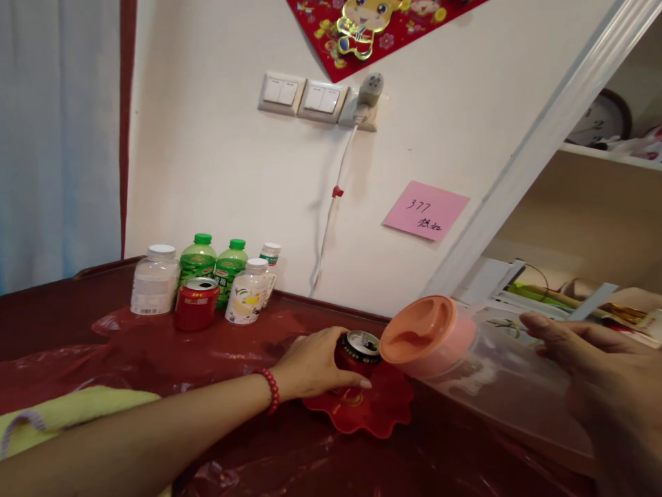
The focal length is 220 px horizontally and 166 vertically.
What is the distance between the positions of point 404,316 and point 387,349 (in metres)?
0.06

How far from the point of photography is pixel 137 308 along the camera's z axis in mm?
370

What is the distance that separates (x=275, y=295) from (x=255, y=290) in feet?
0.65

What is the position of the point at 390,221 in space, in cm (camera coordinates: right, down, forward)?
(13.6, -8.5, 52.7)

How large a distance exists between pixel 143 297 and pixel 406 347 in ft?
1.42

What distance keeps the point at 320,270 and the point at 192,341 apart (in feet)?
1.09

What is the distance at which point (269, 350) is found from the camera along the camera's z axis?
0.38 m

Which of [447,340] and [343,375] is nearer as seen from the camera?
[447,340]

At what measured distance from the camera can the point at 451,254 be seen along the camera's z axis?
548 mm

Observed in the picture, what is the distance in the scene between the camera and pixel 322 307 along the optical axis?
1.913 feet

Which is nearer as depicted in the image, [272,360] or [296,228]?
[272,360]

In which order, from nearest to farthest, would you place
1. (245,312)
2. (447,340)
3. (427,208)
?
1. (447,340)
2. (245,312)
3. (427,208)

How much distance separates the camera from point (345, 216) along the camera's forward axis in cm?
52.5

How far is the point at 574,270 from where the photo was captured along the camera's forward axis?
1.27 m

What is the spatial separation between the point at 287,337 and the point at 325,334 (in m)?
0.14

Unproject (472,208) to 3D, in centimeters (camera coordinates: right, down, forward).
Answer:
(30.9, -11.7, 51.7)

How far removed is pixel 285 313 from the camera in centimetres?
51.0

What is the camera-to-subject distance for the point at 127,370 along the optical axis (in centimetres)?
27.0

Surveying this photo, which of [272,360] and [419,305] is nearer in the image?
[419,305]

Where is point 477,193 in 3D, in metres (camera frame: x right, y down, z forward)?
(0.315, -0.157, 0.508)

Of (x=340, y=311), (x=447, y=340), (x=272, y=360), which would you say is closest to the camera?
(x=447, y=340)

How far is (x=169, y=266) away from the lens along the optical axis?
362 mm

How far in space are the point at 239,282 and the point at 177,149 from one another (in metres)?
0.44
